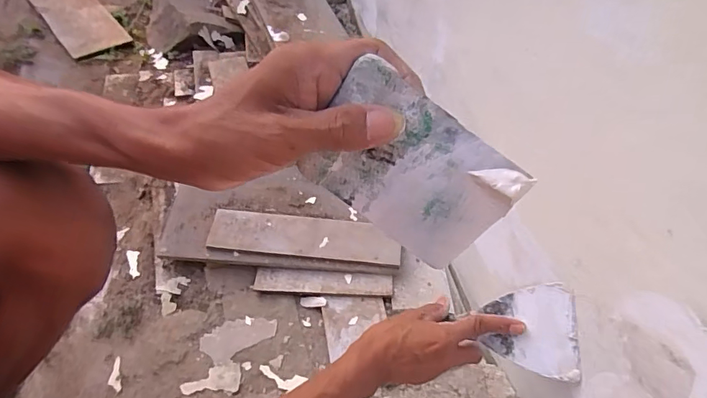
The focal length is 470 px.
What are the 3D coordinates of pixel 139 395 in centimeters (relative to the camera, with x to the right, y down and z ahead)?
(-27.0, 24.7, 58.7)

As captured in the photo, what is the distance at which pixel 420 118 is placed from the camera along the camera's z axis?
235 mm

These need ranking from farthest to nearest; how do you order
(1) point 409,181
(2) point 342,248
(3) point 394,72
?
(2) point 342,248
(1) point 409,181
(3) point 394,72

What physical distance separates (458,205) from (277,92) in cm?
11.1

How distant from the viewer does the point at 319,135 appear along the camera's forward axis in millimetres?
226

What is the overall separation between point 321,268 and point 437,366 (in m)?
0.258

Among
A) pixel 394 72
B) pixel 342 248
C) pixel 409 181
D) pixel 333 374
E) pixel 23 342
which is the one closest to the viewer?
pixel 394 72

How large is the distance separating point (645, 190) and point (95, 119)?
38.6cm

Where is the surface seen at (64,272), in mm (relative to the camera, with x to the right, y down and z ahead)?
(-188, 48, 303)

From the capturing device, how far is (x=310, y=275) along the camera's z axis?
672 mm

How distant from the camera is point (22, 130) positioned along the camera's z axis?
0.253 meters

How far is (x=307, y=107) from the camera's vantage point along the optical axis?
9.24 inches

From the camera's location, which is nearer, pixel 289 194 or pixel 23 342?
pixel 23 342

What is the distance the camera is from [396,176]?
0.254 metres

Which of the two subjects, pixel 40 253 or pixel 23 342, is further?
pixel 23 342

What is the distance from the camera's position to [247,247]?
0.673 metres

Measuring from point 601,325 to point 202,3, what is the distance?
3.404ft

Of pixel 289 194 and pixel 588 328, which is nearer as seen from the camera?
pixel 588 328

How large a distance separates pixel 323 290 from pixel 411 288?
126 millimetres

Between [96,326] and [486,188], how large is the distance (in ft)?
2.009

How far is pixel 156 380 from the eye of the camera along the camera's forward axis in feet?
1.959

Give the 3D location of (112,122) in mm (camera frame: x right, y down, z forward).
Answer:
(-127, -40, 245)

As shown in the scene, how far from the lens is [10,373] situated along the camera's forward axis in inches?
13.48
